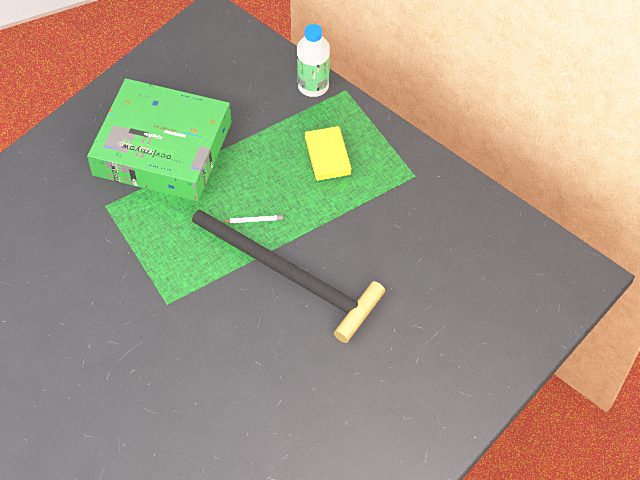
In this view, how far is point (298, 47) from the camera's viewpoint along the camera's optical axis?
2.116 m

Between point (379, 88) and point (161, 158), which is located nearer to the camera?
point (161, 158)

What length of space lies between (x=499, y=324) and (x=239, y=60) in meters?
0.704

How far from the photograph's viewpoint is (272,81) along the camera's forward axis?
7.249ft

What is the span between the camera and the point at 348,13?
2501 mm

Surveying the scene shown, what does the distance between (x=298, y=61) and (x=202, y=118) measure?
20.1 cm

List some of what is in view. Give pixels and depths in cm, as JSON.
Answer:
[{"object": "sponge", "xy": [328, 154], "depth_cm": 208.9}, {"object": "box", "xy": [160, 139], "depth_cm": 206.4}]

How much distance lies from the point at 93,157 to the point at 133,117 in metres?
0.104

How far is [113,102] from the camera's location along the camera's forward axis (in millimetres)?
2108

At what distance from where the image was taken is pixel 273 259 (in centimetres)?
197.4

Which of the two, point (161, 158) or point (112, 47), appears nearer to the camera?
point (161, 158)

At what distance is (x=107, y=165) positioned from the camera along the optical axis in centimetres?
205.2

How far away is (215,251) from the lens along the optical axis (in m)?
2.012

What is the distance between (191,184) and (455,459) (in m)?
0.629

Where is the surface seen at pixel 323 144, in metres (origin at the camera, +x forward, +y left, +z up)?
(2.100, -0.006, 0.166)

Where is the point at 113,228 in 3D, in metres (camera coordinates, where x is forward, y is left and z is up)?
(2.037, 0.347, 0.019)

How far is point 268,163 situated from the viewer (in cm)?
210.9
